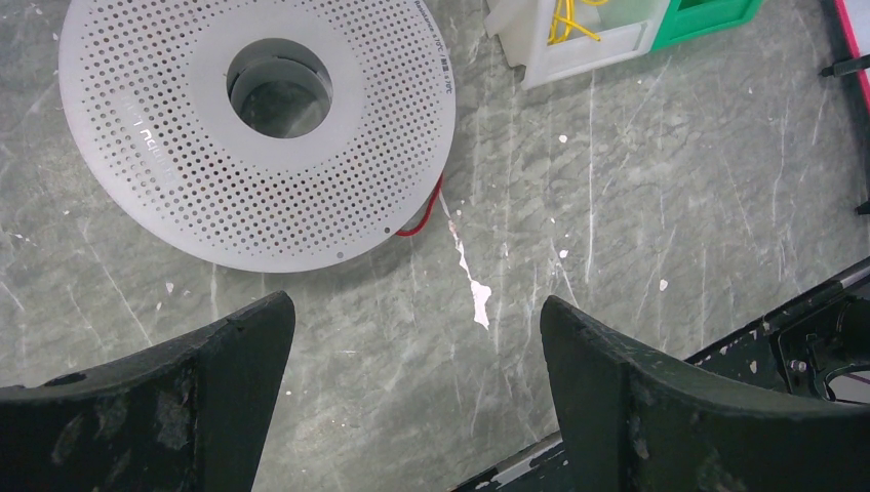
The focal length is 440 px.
- lateral move to align with the white perforated spool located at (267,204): 0.08 m left
- forward gripper travel left to the white perforated spool: 0.08 m
